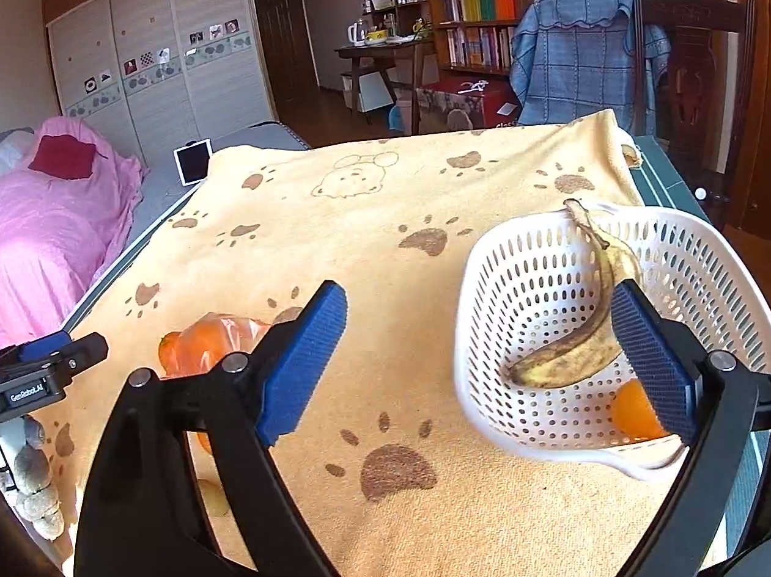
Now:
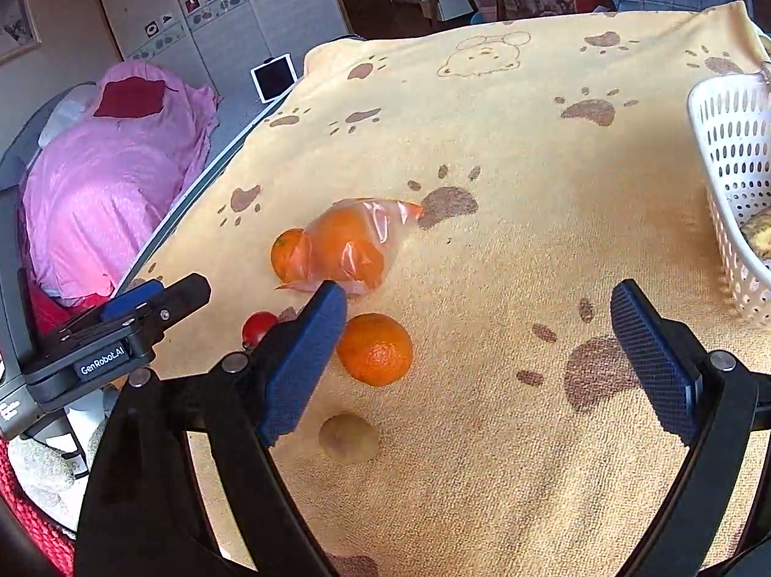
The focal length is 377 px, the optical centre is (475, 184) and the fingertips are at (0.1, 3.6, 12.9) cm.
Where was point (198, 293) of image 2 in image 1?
[98, 350]
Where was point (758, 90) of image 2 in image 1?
[563, 226]
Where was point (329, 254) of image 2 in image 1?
[194, 358]
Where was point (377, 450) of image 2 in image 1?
[225, 507]
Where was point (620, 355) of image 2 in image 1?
[408, 460]
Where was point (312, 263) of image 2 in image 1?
[183, 363]
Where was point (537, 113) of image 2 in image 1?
[380, 241]
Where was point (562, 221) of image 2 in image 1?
[377, 345]
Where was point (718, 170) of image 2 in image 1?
[525, 300]
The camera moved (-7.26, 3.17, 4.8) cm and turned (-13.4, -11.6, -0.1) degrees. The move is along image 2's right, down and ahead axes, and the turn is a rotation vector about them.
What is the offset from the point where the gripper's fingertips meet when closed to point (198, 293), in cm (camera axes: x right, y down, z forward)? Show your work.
In image 1: (98, 350)
Lens distortion: too large to triangulate
Estimated depth ~ 16.1 cm
Right of the camera ~ -15.4 cm
Down from the camera ~ 6.1 cm
Offset = (right, down, depth) - fingertips = (-15.4, 6.1, 16.1) - (0.1, 3.6, 12.9) = (-15.5, 2.5, 3.2) cm
Would closing now pinch that exact spot? no
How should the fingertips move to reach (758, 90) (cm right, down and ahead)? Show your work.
In image 1: (563, 226)
Lens distortion: too large to triangulate
Estimated depth ~ 18.6 cm
Right of the camera ~ 18.2 cm
Down from the camera ~ -6.1 cm
Offset = (right, down, depth) - fingertips = (18.2, -6.1, 18.6) - (0.1, 3.6, 12.9) = (18.1, -9.7, 5.7) cm
Would closing now pinch that exact spot? no
